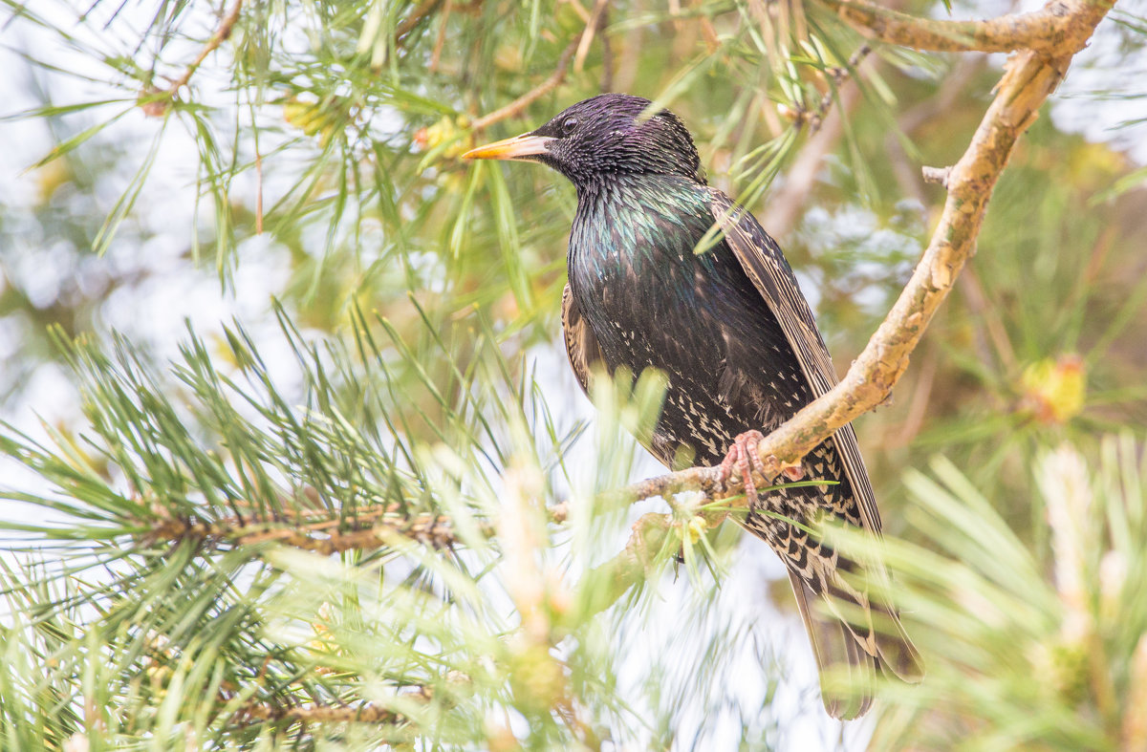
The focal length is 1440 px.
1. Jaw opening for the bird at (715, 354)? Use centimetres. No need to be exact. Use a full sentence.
The breadth of the bird at (715, 354) is about 7 cm.
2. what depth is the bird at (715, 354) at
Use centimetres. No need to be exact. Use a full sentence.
The bird at (715, 354) sits 40 cm from the camera.
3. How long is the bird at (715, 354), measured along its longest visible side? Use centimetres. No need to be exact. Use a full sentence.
At full length, the bird at (715, 354) measures close to 19 cm.
